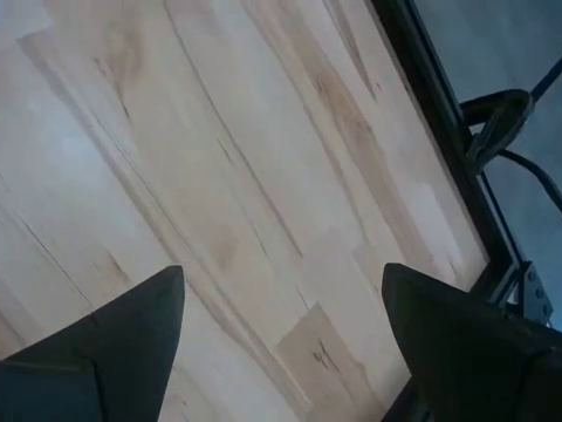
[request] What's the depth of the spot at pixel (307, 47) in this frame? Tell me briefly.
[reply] 0.270 m from the camera.
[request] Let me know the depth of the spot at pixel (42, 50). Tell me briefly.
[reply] 0.176 m.
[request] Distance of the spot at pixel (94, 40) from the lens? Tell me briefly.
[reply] Somewhere near 0.190 m.
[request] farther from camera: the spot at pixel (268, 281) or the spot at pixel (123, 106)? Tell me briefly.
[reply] Looks like the spot at pixel (268, 281).
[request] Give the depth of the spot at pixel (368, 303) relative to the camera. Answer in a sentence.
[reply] I'd estimate 0.286 m.
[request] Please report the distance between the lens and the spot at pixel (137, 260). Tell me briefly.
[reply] About 0.195 m from the camera.
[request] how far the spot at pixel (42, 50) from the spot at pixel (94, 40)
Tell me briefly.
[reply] Looks like 0.026 m.
